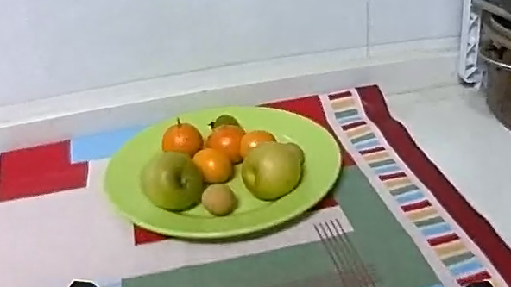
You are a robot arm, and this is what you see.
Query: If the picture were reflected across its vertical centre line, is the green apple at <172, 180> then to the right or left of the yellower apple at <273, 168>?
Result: right
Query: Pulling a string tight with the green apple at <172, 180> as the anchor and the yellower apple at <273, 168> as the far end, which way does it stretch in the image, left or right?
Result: right
